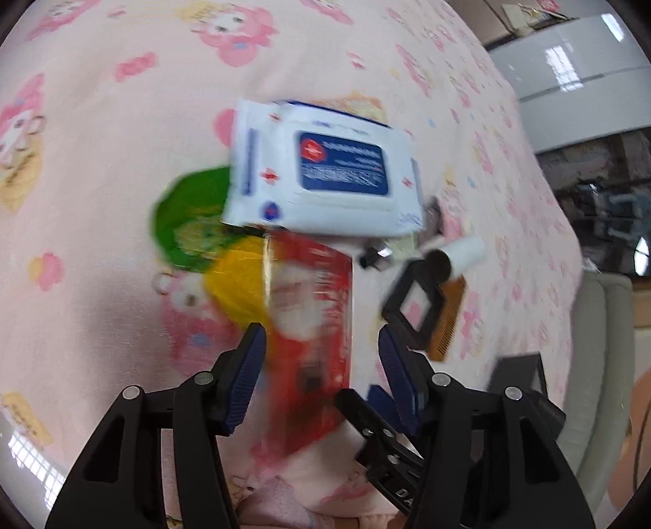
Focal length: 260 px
**What is the distance between the camera and the point at (257,309) in cm? Don't use digits.**
thirteen centimetres

**Is the point at (182,219) nearer than 6 centimetres to the camera or not? (Y/N)**
N

**What's the depth of the point at (260,355) in this frame in cm? Don't use digits.**
ten centimetres

**What depth does the camera see the point at (236,455) at in cm? Don't use digits.**
thirteen centimetres

